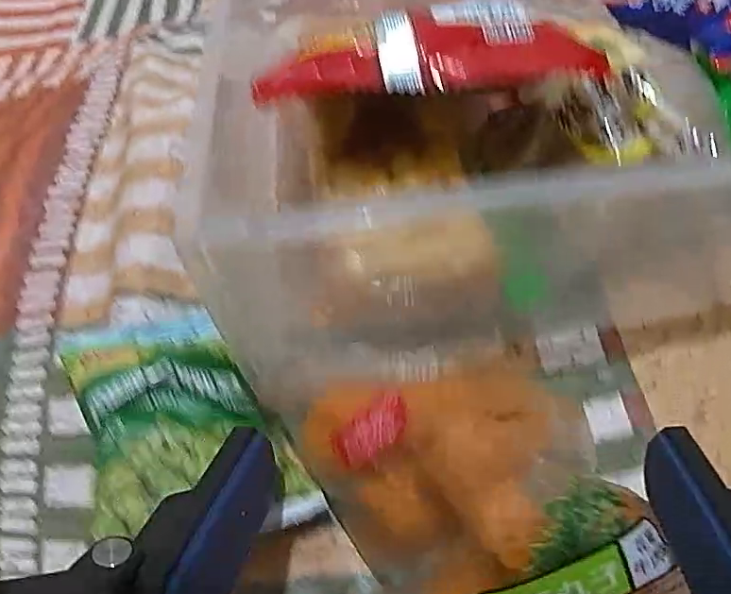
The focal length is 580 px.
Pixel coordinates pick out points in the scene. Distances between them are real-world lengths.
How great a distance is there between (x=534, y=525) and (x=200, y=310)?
4.76 inches

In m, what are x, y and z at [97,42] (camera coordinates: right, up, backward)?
(-0.213, 0.189, -0.383)

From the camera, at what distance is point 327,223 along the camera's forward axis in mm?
107

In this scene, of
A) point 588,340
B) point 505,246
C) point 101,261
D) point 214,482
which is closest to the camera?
point 214,482

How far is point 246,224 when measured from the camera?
106mm

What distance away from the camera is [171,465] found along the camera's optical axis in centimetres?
13.0

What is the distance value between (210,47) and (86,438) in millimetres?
126

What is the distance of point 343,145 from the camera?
16.9 cm

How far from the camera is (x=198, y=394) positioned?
147 millimetres

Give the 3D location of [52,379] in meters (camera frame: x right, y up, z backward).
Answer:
(-0.113, -0.029, -0.185)

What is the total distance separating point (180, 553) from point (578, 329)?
0.438 ft

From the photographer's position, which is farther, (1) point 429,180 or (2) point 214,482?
(1) point 429,180

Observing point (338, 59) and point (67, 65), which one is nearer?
point (338, 59)

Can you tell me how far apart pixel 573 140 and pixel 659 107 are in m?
0.028

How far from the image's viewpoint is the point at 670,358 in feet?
0.523

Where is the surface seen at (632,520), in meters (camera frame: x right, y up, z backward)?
(0.048, -0.043, -0.095)

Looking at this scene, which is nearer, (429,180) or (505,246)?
(505,246)

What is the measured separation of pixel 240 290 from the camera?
119 mm

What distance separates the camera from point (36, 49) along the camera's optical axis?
1.258ft

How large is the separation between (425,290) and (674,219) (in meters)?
0.061

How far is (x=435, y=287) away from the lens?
5.24 inches

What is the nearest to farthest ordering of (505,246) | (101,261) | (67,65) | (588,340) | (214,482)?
(214,482) < (505,246) < (588,340) < (101,261) < (67,65)

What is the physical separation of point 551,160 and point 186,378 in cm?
11.9
